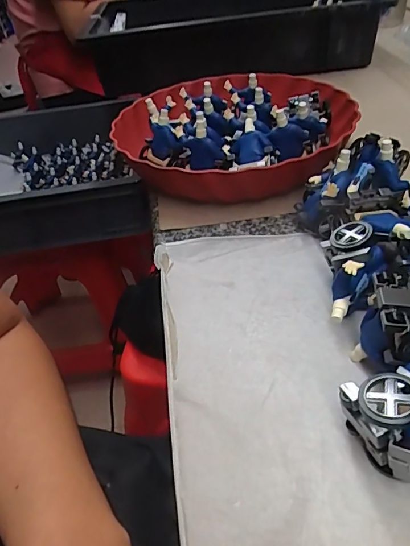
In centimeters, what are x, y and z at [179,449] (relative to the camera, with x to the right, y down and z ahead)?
(-1.4, 9.5, 23.5)

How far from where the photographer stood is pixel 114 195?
73.1 cm

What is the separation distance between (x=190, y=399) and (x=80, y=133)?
92.5 cm

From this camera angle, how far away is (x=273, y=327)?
29.0cm

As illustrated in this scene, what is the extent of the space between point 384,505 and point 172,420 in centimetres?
11.5

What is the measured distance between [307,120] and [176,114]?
0.147 m

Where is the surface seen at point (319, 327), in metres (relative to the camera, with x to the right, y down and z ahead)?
(0.076, 0.036, 0.287)

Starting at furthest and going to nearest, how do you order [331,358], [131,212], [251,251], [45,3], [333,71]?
[45,3] > [131,212] > [333,71] > [251,251] > [331,358]

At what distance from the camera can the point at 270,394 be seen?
0.251 m

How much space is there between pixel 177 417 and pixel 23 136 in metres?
0.983

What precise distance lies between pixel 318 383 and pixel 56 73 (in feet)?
3.728

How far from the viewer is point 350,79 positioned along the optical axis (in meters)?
0.647

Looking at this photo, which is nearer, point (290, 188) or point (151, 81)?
point (290, 188)

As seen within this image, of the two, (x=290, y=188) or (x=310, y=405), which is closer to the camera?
(x=310, y=405)

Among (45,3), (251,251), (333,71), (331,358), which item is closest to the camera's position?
(331,358)

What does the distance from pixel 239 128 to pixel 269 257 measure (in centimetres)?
15.3

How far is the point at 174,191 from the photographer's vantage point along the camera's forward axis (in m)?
0.401

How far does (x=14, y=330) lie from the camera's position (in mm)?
307

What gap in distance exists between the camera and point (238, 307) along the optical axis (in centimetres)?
30.8

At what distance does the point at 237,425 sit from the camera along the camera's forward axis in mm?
238

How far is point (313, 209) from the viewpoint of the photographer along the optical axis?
34.4 cm

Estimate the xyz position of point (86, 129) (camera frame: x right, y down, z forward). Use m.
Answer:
(-0.281, -0.342, 1.034)
